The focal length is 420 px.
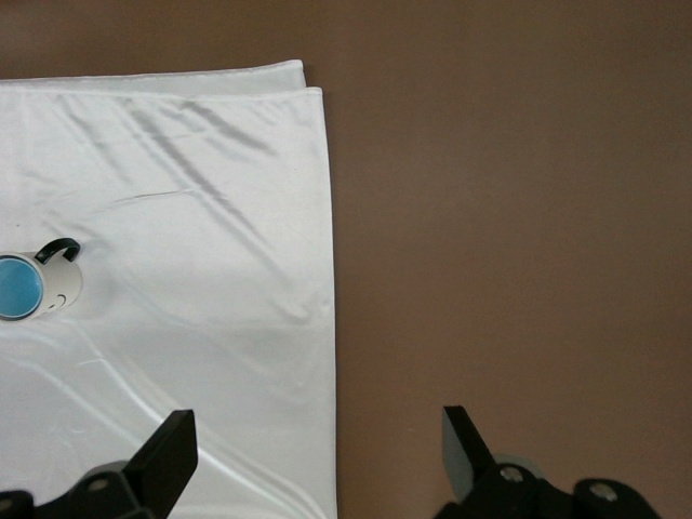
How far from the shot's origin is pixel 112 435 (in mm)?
570

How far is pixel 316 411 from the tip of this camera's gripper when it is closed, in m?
0.422

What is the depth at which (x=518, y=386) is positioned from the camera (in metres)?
0.552

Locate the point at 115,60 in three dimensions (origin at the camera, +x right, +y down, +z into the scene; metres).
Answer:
(-0.318, -0.274, 0.563)

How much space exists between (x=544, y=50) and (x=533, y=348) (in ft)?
1.249

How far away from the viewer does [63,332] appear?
0.568 m

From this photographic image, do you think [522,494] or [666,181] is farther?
[666,181]

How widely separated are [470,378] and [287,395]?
0.247 meters

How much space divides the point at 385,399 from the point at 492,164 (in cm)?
34.1

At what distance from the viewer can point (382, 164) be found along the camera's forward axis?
1.770 ft

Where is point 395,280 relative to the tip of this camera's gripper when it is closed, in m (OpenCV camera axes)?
(0.072, -0.034, 0.386)

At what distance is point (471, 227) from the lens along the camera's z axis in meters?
0.537

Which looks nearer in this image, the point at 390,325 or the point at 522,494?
the point at 522,494

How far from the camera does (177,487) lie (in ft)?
0.433

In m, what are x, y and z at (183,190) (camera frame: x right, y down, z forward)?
(-0.218, -0.093, 0.550)

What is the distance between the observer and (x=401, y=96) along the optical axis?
533mm

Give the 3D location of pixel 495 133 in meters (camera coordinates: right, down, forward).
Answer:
(0.187, -0.162, 0.530)

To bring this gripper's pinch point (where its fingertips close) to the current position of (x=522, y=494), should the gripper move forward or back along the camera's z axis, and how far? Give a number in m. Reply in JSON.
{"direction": "back", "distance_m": 0.067}

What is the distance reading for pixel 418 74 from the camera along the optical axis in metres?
0.530

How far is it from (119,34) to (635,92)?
0.673 metres

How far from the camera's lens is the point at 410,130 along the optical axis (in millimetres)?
534

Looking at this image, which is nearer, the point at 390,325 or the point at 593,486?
the point at 593,486

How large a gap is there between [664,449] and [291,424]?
493 millimetres

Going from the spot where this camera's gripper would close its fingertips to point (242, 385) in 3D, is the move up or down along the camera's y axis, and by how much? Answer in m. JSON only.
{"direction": "down", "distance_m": 0.108}

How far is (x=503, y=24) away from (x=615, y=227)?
0.964 feet
